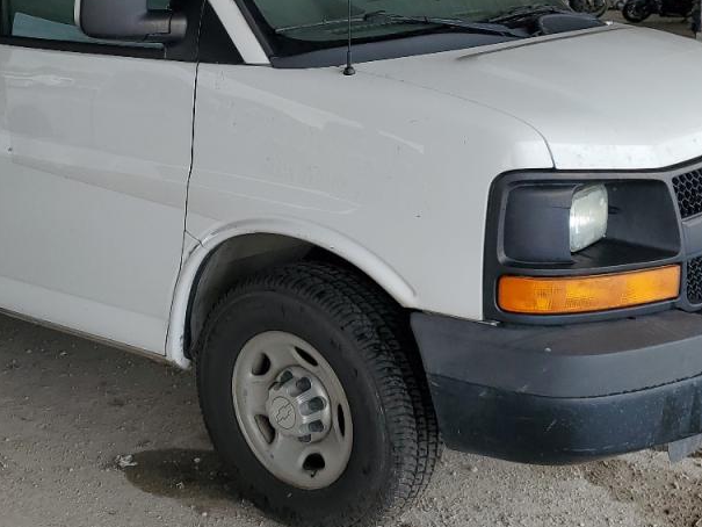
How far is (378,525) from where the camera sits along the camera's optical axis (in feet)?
11.1

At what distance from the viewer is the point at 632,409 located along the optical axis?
299cm

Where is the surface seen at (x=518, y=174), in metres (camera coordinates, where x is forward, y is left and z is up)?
(2.88, -0.40, 0.22)

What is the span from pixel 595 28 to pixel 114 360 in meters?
2.31

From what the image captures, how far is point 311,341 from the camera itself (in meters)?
3.22

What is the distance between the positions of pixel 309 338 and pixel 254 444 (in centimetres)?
47

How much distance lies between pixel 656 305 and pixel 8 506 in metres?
2.00

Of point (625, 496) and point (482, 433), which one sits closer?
point (482, 433)

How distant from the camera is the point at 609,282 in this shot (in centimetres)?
301

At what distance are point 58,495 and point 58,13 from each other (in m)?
1.54

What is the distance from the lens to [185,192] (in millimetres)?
3405

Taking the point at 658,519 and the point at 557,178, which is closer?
the point at 557,178

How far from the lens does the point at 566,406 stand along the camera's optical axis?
2929 millimetres

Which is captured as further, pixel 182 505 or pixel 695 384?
pixel 182 505

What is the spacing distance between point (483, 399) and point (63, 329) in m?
1.58

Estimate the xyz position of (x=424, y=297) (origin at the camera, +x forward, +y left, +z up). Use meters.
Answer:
(3.04, -0.18, -0.08)

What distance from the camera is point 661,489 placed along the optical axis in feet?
12.8

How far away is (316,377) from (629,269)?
2.91ft

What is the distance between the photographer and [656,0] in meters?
21.8

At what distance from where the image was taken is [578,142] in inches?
116

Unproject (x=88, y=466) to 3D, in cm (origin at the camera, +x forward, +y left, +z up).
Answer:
(392, 88, -68)
